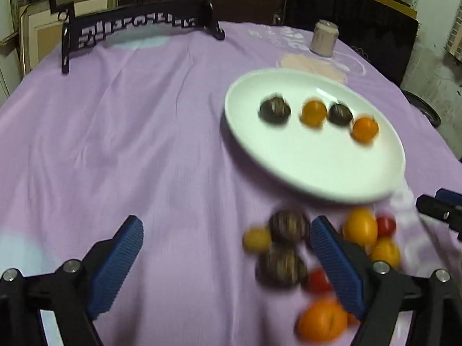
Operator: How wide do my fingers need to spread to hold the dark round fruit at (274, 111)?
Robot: 4.0 centimetres, roughly.
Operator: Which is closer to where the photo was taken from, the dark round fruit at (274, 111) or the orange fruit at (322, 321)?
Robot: It looks like the orange fruit is nearer.
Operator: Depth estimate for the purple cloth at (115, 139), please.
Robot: 26.5 centimetres.
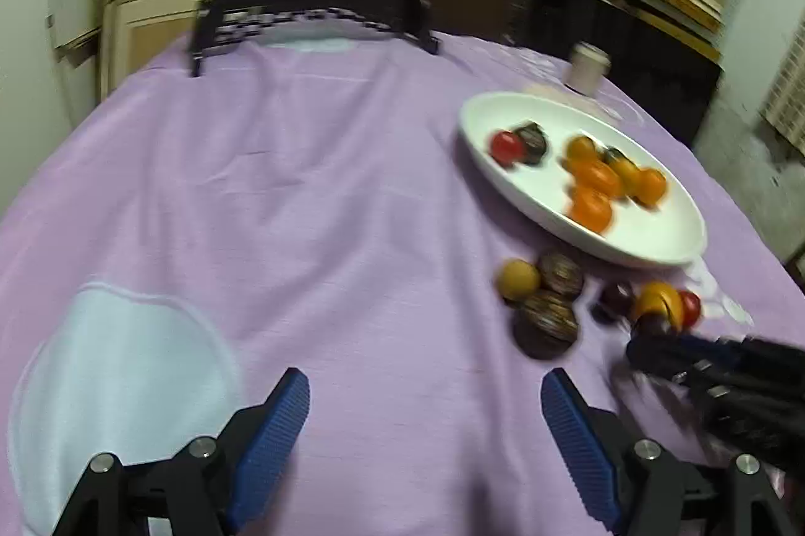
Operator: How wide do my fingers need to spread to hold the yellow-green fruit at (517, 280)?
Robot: 2.6 centimetres, roughly.
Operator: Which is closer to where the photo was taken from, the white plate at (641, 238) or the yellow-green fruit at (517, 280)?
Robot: It looks like the yellow-green fruit is nearer.
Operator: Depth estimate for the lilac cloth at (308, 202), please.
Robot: 23.9 centimetres.
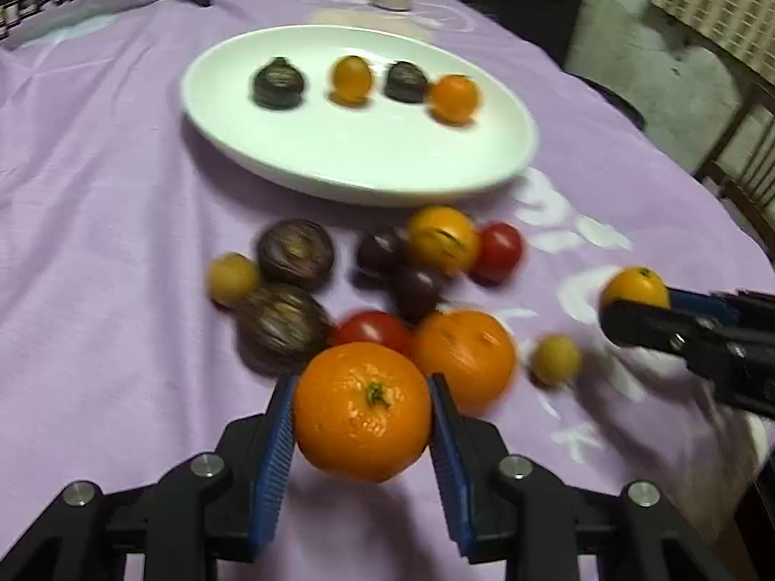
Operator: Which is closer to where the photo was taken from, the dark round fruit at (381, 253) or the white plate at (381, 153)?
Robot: It looks like the dark round fruit is nearer.
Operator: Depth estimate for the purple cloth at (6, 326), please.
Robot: 15.6 centimetres.
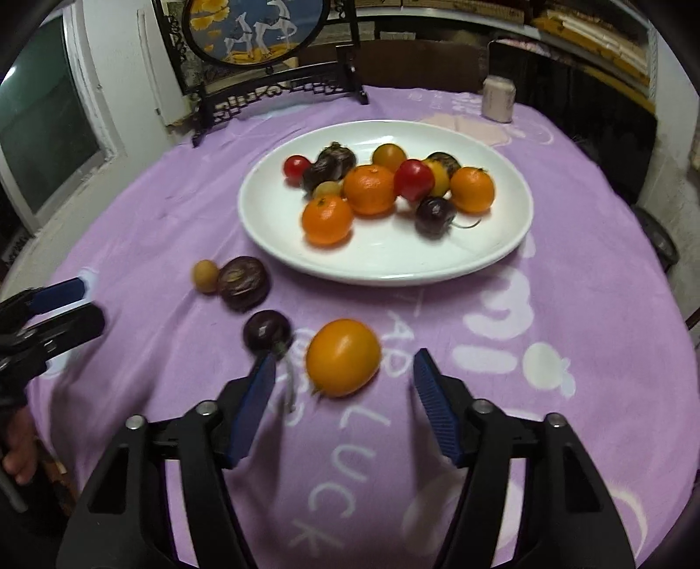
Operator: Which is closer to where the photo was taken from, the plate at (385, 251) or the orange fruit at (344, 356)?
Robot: It looks like the orange fruit is nearer.
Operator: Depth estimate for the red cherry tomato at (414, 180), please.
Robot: 17.6 centimetres.
